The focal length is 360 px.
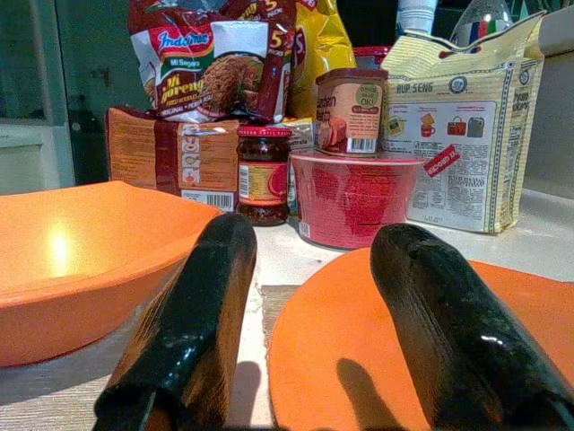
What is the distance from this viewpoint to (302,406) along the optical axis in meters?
0.126

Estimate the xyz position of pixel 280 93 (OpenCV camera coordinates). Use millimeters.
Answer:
(-8, -136, 430)

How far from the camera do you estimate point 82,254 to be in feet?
0.837

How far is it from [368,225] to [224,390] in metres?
0.273

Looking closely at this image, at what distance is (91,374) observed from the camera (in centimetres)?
16.0

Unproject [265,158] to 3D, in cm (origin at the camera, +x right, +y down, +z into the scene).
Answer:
(-2.4, -5.5, 39.0)

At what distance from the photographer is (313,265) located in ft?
0.991

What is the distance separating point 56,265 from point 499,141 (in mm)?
395

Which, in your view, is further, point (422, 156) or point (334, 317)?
point (422, 156)

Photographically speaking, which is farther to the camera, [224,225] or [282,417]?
[282,417]

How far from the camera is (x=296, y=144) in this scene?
439mm

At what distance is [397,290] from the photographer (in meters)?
0.088

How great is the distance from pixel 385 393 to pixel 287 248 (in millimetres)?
209

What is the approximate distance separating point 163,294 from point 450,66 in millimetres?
419

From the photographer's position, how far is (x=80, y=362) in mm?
168

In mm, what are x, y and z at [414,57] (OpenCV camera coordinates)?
(150, -179, 429)

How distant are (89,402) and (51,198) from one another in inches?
6.81

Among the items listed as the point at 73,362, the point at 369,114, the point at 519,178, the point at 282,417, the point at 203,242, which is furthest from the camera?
the point at 519,178

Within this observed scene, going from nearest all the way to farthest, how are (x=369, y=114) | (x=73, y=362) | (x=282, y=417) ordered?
(x=282, y=417) < (x=73, y=362) < (x=369, y=114)

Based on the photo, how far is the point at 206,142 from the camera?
0.427 m

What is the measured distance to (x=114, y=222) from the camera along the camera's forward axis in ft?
0.878

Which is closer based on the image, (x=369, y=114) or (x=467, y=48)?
(x=369, y=114)

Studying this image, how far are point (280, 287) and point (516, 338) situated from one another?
0.204 m
